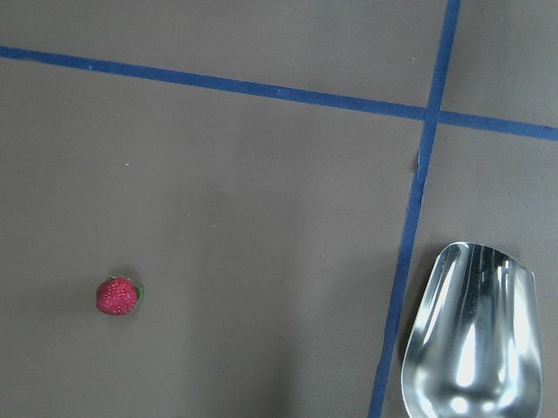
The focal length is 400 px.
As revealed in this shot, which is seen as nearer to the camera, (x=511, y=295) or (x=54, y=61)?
(x=511, y=295)

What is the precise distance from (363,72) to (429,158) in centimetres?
8.5

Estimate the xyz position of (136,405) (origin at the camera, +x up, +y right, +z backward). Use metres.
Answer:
(-0.170, -0.123, -0.345)

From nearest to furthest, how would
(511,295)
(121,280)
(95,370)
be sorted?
(511,295), (121,280), (95,370)

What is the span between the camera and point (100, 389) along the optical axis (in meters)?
0.348

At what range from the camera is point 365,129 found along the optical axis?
319mm

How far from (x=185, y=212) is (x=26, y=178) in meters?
0.145

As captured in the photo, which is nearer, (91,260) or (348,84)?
(348,84)

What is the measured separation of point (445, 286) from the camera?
12.05 inches

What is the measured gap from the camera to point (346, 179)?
322 millimetres

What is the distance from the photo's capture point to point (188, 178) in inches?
13.19

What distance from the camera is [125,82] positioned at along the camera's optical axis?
0.338 meters

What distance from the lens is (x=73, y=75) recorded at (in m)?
0.342

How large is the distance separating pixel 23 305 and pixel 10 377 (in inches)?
2.63

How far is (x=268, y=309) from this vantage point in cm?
33.1

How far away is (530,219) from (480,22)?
15.6cm

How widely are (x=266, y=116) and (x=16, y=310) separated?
0.277 metres

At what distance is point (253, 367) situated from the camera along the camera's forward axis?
0.334m

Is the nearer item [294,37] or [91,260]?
[294,37]

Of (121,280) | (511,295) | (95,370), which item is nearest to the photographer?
(511,295)

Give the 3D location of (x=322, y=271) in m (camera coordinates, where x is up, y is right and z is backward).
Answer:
(-0.052, 0.034, -0.326)

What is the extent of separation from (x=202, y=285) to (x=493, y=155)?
0.253 m

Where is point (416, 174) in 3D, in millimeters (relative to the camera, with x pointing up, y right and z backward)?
(26, 107, -316)
